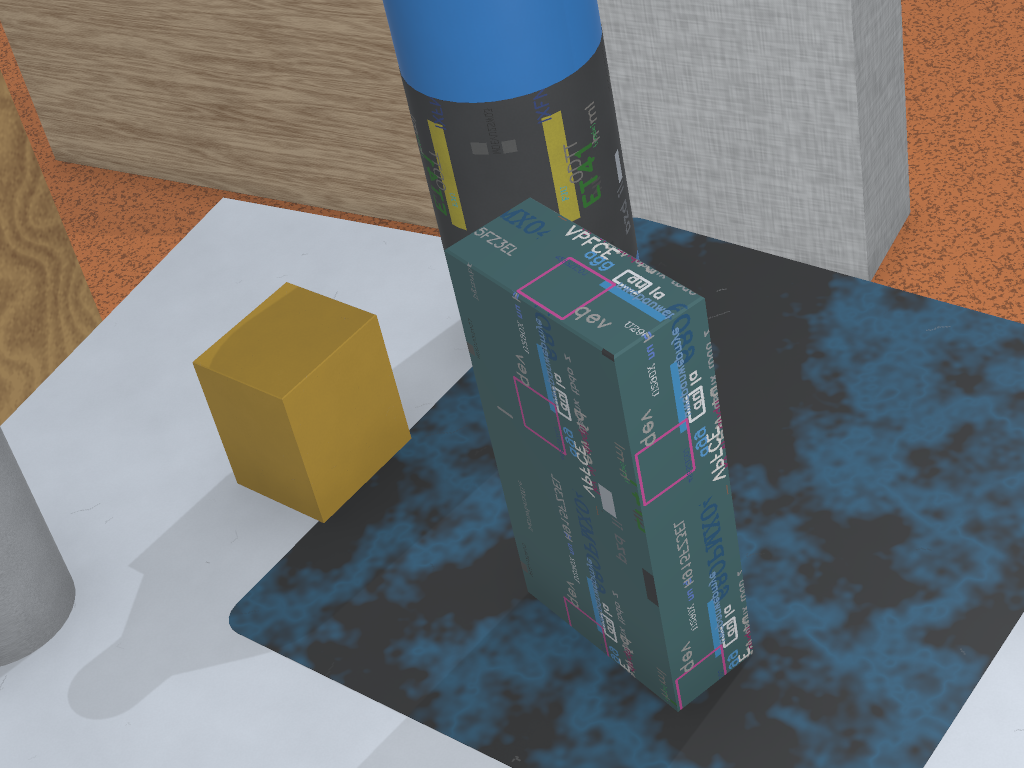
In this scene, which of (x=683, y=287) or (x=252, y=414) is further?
(x=252, y=414)

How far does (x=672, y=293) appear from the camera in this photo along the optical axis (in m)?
0.612

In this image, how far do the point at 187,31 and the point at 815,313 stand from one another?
1793 millimetres

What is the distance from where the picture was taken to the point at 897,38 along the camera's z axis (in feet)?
7.195

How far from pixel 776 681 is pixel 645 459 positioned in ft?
0.438

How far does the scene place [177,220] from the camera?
2.661 metres

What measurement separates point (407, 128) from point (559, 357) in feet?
6.035

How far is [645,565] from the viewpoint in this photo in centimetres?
65.8

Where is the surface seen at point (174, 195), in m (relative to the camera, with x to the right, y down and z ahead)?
(-0.490, -0.274, 2.712)

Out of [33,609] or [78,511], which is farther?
[78,511]

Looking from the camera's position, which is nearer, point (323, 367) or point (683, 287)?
point (683, 287)

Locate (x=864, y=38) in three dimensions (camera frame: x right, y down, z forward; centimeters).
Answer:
(39.4, -38.7, 209.0)

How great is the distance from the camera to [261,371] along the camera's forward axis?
2.585 ft

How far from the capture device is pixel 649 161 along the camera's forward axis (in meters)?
2.318

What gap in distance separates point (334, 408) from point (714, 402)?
0.720 ft

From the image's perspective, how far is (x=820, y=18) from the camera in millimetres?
2060

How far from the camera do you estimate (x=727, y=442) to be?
0.813 metres

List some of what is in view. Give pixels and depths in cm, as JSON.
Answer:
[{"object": "block", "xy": [304, 400], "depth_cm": 78.3}]
